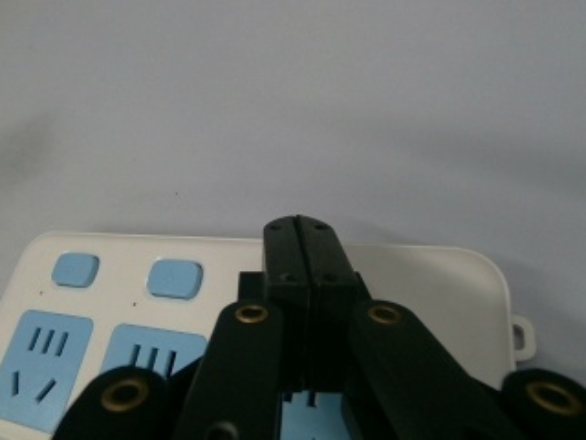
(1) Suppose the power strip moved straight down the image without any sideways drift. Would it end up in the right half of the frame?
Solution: no
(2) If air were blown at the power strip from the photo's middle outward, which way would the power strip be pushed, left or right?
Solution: left
